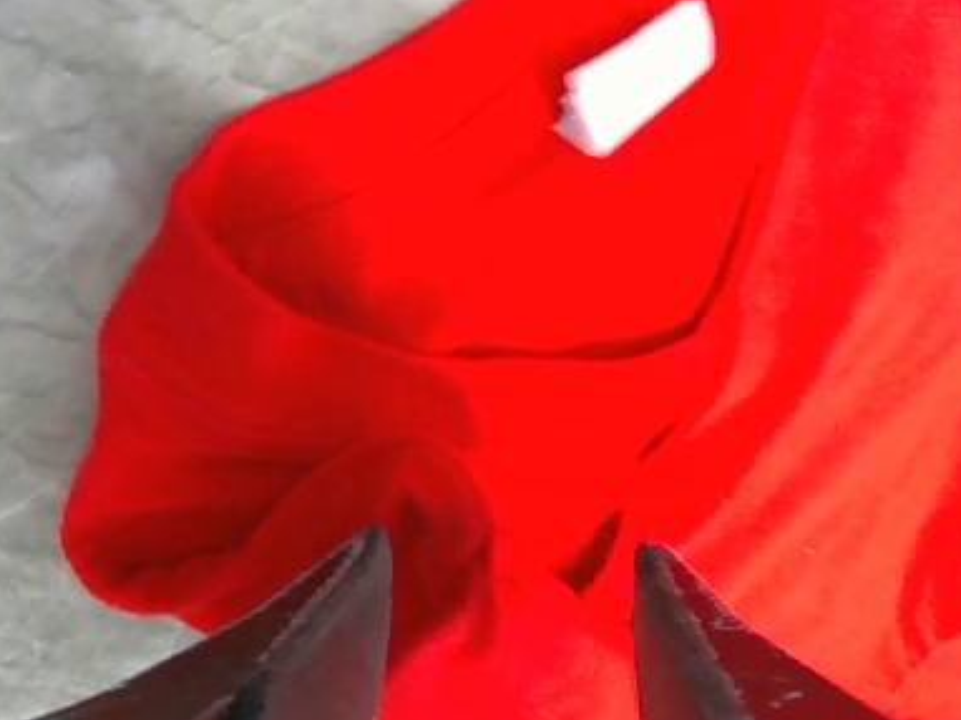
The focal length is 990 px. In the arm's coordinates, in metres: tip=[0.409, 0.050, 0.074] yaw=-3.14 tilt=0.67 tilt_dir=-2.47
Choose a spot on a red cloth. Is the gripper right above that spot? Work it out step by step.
Red cloth: pixel (901, 336)
Going straight down, the gripper lands at: (437, 486)
Gap right in the image ≈ 0.144 m
Gap up in the image ≈ -0.008 m (as if seen from straight overhead; perspective puts the point's pixel above the landing spot)
Image right, in the arm's axes = (cos(yaw), sin(yaw)) = (cos(-3.14), sin(-3.14)) = (-1.000, -0.002)
Image up, in the arm's axes = (-sin(yaw), cos(yaw)) = (0.002, -1.000)
Move = gap right × image right + gap up × image up = 0.144 × (-1.000, -0.002) + (-0.008) × (0.002, -1.000) = (-0.144, 0.008) m
New position = tip + move = (0.409, 0.050) + (-0.144, 0.008) = (0.265, 0.058) m
Distance to move = √((-0.144)² + 0.008²) = 0.144 m
Lined up (within 0.02 m)? 0.144 ≥ 0.02, so no
